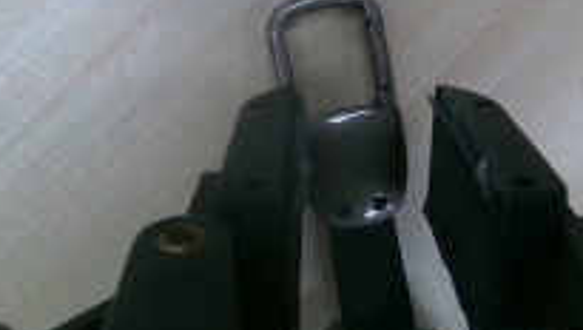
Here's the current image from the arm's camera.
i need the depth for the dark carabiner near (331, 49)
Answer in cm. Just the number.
11.6
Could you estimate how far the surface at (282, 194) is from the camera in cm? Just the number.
7.3
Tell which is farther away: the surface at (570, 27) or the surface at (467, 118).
surface at (570, 27)
